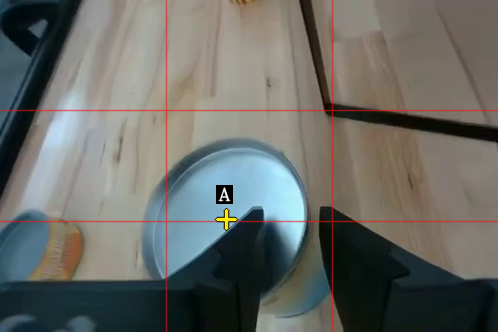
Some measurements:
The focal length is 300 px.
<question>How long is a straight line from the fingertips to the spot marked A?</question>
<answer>2.5 centimeters.</answer>
